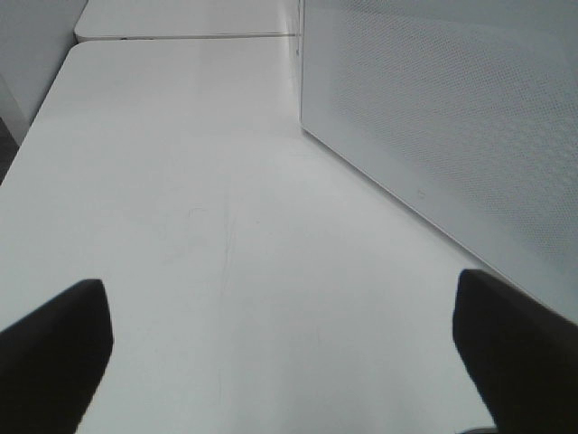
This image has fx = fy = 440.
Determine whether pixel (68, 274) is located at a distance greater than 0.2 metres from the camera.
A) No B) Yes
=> B)
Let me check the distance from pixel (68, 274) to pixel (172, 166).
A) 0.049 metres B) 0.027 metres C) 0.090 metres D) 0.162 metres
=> D)
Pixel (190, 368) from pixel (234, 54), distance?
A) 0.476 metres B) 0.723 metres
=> A)
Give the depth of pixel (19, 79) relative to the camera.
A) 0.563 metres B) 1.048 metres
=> A)
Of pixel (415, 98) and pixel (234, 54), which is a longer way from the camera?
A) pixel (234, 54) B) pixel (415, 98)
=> A)
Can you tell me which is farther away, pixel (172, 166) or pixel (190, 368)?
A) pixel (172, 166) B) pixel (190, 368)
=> A)
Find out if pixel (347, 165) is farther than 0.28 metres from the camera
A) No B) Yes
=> B)
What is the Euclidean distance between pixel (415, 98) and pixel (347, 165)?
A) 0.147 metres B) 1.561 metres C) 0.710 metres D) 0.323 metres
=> A)
